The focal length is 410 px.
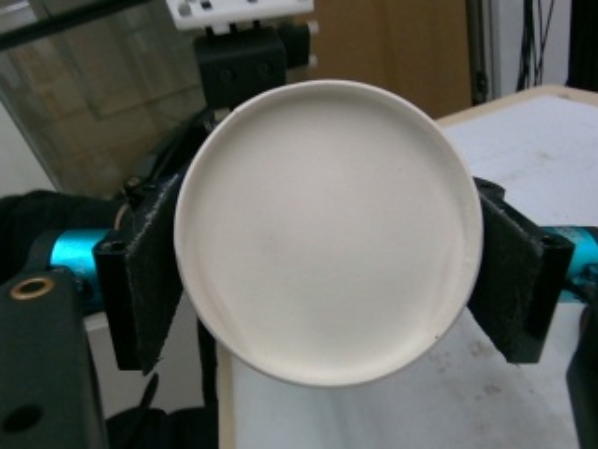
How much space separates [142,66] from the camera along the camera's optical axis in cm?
210.2

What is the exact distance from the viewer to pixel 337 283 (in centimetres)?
8.9

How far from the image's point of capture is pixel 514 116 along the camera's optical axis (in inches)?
23.23

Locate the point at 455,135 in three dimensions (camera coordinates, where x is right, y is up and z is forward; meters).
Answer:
(0.221, 0.126, 0.585)

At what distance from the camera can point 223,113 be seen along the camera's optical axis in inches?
7.90

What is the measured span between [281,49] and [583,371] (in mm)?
164

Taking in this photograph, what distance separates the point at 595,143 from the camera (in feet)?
1.535

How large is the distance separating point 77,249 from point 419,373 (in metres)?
0.244

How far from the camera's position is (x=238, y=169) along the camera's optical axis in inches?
3.56

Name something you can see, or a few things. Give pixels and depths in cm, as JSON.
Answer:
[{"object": "cup", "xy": [326, 225], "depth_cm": 8.8}]

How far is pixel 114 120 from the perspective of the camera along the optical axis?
2.196 metres

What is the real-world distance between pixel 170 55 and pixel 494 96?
162.1 cm

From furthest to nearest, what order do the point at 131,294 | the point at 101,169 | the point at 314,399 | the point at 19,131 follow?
the point at 101,169 → the point at 19,131 → the point at 314,399 → the point at 131,294

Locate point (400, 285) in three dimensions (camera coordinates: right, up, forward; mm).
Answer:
(22, -13, 89)

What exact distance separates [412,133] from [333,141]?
1.7cm

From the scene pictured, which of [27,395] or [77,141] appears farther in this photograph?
[77,141]

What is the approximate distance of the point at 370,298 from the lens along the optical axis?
89 millimetres
